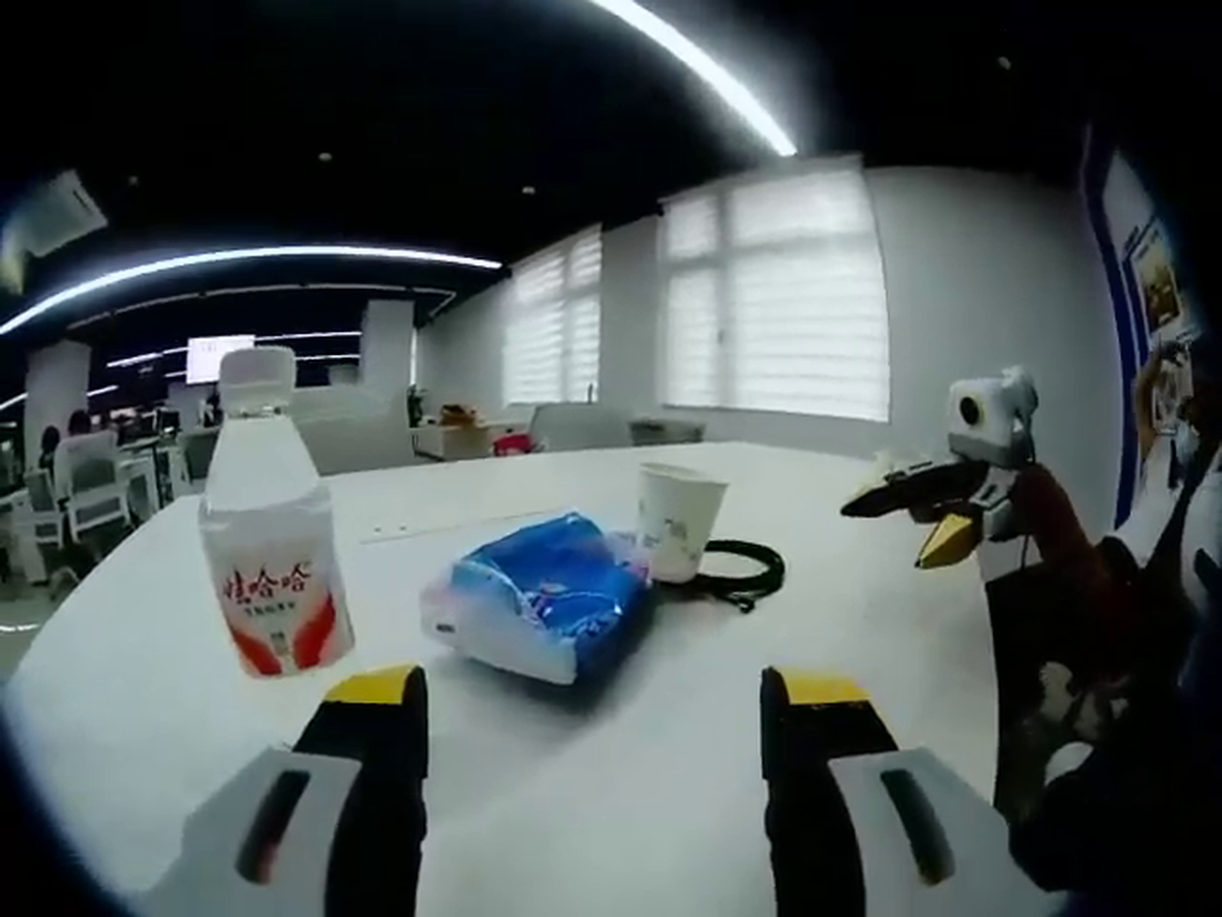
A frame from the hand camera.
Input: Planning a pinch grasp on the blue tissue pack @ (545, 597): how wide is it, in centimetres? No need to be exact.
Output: 9
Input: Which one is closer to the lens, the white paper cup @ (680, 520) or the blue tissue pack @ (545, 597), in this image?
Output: blue tissue pack
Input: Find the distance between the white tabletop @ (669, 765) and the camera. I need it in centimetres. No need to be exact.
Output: 15
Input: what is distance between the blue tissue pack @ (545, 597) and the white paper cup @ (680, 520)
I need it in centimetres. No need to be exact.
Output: 13
